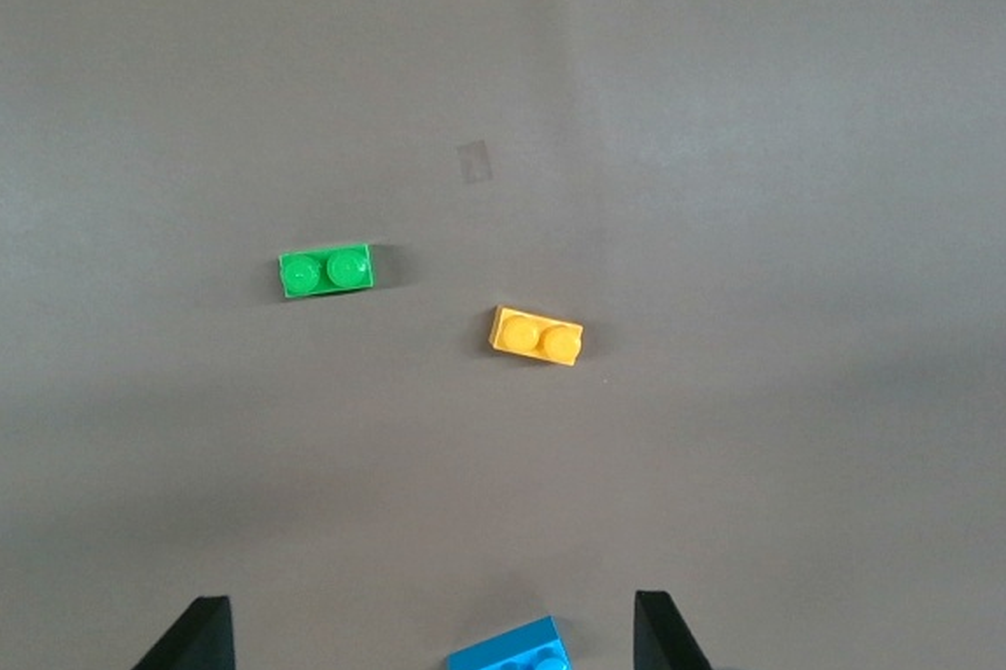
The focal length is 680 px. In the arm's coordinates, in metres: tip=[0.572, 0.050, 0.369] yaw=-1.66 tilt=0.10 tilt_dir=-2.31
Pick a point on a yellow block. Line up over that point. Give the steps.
Yellow block: pixel (534, 336)
Spot straight below the gripper: (428, 360)
Gap right in the picture ≈ 0.076 m
Gap up in the picture ≈ 0.022 m
Picture right, in the arm's axes = (cos(yaw), sin(yaw)) = (cos(-1.66), sin(-1.66)) = (-0.089, -0.996)
Picture up, in the arm's axes = (-sin(yaw), cos(yaw)) = (0.996, -0.089)
Move = gap right × picture right + gap up × picture up = 0.076 × (-0.089, -0.996) + 0.022 × (0.996, -0.089) = (0.015, -0.078) m
New position = tip + move = (0.572, 0.050) + (0.015, -0.078) = (0.587, -0.028) m
Length of the move = √(0.015² + (-0.078)²) = 0.079 m
Lined up before the move (within 0.02 m)? 0.079 ≥ 0.02, so no
